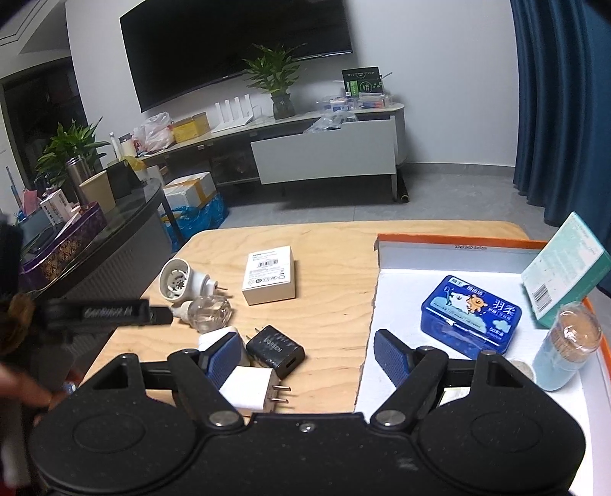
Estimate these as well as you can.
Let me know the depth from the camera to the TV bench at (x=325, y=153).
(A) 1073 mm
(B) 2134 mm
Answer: (A)
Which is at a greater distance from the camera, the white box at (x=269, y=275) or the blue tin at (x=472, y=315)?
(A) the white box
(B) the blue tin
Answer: (A)
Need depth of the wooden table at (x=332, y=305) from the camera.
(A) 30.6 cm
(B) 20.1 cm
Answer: (A)
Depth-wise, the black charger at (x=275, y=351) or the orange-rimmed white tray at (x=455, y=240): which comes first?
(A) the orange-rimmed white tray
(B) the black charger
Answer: (B)
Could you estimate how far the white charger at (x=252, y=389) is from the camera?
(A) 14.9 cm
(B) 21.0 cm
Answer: (B)
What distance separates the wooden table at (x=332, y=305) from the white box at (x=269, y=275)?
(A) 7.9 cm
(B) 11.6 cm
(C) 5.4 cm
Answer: (A)
